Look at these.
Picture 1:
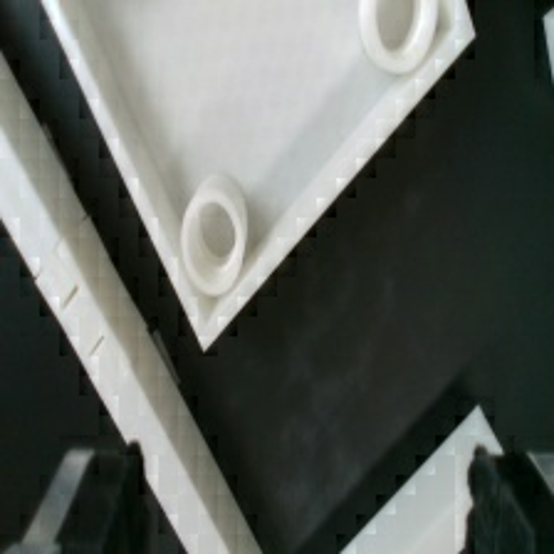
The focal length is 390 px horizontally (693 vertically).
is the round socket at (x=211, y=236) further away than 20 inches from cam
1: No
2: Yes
1
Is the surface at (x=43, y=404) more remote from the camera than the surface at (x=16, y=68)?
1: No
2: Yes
2
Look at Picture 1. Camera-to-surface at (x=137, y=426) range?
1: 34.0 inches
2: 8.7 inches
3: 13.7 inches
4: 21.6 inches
2
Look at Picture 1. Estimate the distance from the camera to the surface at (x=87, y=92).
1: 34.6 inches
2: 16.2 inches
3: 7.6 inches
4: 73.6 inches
3
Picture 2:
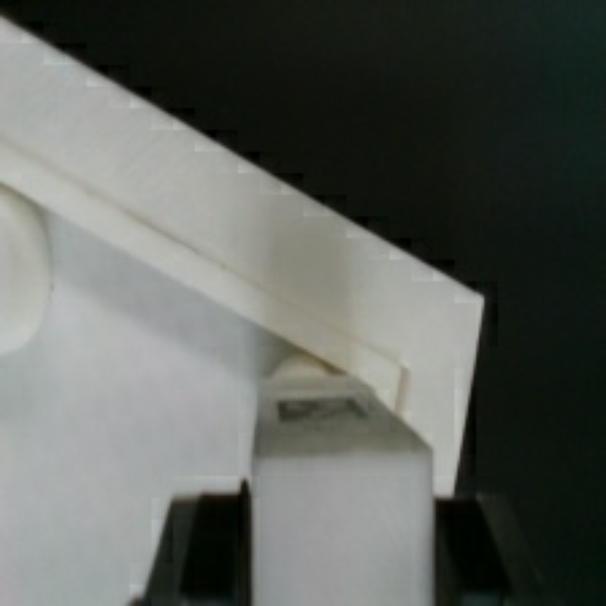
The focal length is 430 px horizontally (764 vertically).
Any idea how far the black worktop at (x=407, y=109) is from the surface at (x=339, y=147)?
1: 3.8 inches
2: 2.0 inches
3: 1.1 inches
3
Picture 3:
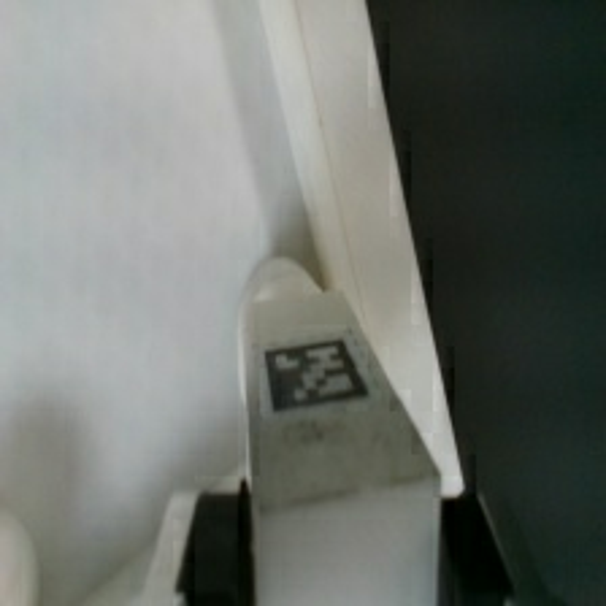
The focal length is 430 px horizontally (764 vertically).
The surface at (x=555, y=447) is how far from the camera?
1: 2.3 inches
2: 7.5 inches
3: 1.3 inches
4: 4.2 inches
2
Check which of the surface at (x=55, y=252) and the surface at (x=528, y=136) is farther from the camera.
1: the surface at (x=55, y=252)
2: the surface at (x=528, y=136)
2
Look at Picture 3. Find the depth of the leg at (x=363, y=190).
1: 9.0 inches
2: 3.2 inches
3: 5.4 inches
3
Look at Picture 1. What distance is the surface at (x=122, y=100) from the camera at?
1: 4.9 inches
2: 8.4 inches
2
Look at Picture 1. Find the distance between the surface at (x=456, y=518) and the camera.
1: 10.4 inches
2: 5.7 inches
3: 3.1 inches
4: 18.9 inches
1
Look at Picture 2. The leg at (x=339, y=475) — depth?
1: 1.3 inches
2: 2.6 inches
2
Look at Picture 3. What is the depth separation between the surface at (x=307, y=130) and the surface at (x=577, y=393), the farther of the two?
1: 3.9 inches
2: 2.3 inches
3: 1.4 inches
2
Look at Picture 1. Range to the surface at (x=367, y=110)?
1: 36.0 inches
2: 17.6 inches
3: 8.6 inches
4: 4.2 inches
3
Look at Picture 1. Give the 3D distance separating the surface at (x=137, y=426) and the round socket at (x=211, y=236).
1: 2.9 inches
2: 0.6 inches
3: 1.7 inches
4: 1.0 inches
1
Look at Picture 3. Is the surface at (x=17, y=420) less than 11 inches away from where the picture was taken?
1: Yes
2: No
1
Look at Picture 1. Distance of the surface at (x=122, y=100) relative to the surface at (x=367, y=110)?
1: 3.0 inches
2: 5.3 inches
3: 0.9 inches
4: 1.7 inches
2
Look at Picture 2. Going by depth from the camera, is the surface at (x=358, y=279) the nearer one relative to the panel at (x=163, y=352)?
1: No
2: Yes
2
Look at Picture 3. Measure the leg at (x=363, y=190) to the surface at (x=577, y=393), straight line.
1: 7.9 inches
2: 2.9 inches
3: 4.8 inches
3
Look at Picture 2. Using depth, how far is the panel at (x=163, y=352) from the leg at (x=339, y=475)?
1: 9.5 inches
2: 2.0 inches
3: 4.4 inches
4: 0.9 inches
3
